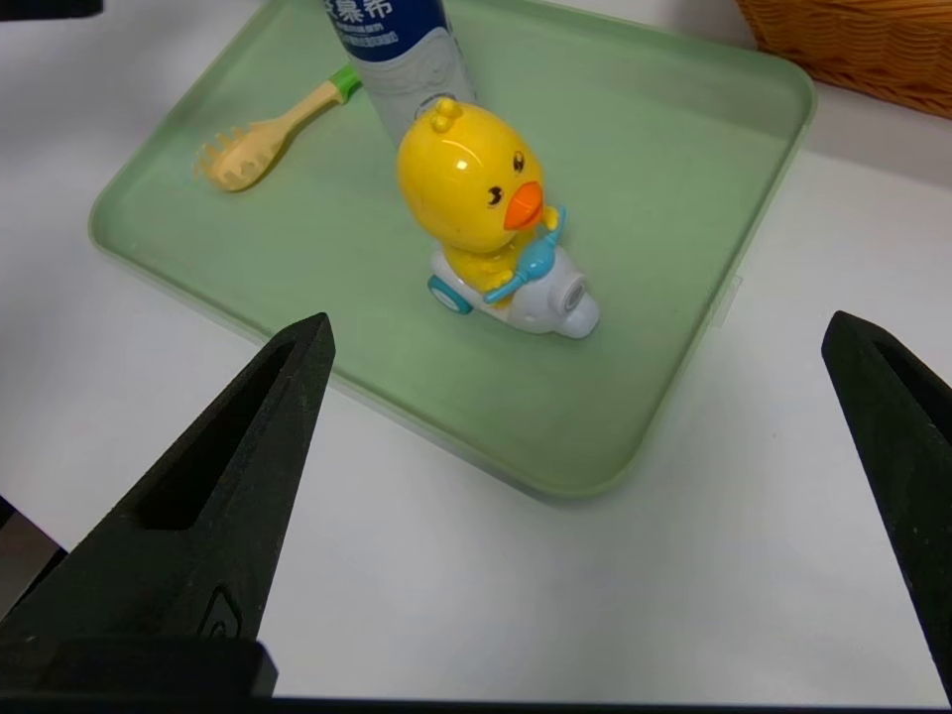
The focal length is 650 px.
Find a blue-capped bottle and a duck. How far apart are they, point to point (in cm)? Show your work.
Blue-capped bottle: pixel (394, 31), depth ≈ 26.4 cm
Duck: pixel (469, 167), depth ≈ 23.2 cm
Offset in the image plane ≈ 7.4 cm
Depth offset = 26.4 − 23.2 = 3.2 cm
Total distance = √(offset in the image plane² + depth offset²) = √(7.4² + 3.2²) = 8.1 cm
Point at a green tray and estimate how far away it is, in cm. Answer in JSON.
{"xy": [658, 117], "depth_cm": 36.1}
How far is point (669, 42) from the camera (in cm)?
37.4
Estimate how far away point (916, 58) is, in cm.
29.9
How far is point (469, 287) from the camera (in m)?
0.30
